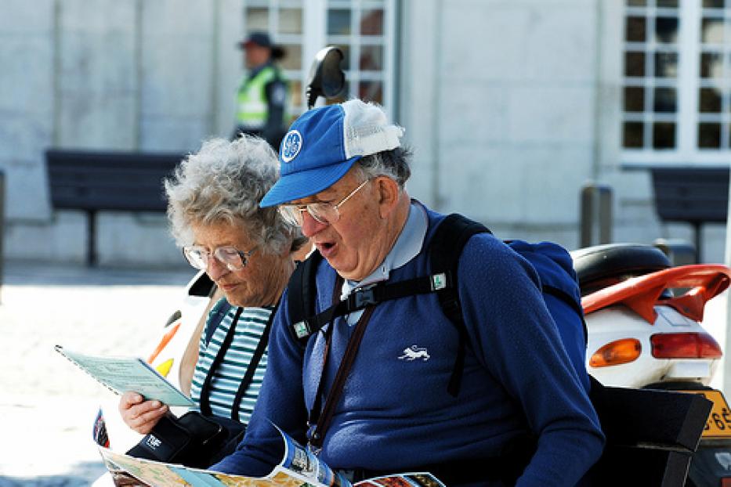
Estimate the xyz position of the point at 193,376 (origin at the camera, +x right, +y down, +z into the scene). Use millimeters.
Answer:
(-471, 363, 6429)

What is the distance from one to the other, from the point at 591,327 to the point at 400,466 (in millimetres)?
2347

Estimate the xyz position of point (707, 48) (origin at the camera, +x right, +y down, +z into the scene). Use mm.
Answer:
(3617, -2070, 24914)

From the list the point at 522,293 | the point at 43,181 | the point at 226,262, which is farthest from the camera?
the point at 43,181

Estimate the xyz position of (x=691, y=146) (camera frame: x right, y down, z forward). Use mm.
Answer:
(3456, -1026, 24952)

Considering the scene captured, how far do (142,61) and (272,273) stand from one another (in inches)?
705

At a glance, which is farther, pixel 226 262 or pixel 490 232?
pixel 226 262

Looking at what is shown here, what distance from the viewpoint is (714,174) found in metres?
22.8

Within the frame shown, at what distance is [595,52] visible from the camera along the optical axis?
24099mm

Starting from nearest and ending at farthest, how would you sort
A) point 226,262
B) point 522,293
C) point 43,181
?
point 522,293
point 226,262
point 43,181

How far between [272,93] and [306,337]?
16.4m

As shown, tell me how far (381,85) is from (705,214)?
3.93m

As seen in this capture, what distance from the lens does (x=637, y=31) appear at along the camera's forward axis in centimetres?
2485

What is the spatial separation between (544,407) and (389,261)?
0.52 m

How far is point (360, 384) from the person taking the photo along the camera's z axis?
4780mm

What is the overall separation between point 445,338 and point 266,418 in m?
0.66

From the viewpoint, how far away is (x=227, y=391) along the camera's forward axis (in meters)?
6.02

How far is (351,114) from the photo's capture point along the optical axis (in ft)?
15.7

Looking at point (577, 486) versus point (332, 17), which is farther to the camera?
point (332, 17)

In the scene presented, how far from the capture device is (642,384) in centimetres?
701

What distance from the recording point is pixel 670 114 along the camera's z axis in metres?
25.0

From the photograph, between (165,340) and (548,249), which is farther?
(165,340)

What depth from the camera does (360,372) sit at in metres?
4.78
